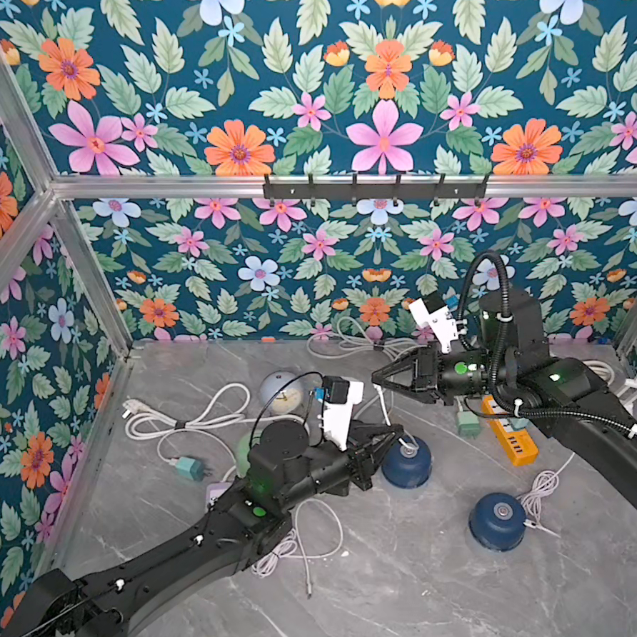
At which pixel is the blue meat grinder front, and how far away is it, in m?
(496, 519), 0.831 m
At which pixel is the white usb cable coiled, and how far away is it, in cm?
(545, 483), 96.6 cm
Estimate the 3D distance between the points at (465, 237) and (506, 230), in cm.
7.9
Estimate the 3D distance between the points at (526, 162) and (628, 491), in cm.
66.2
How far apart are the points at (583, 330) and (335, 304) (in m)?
0.59
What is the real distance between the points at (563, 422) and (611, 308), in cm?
78.1
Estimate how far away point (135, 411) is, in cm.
108.4
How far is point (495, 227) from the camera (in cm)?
104.0
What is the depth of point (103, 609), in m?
0.44
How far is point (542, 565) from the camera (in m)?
0.90
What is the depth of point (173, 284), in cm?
113.6
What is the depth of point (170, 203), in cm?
99.0
